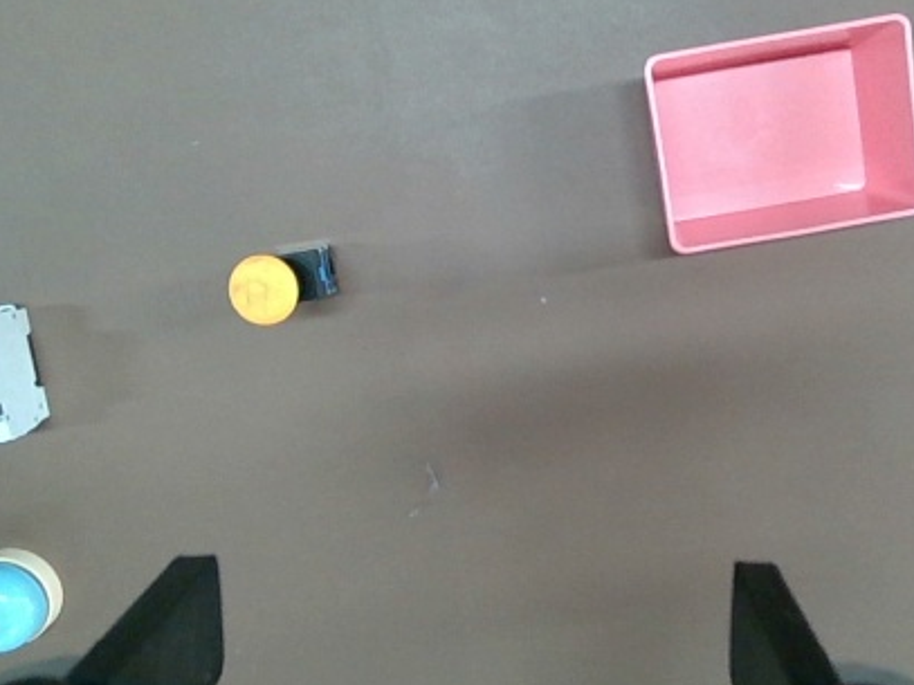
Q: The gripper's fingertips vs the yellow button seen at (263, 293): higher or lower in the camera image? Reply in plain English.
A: The gripper's fingertips are lower in the camera image.
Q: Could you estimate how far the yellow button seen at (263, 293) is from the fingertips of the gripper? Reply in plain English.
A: 33.8 centimeters, roughly.
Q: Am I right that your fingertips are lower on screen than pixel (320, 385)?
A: Yes.
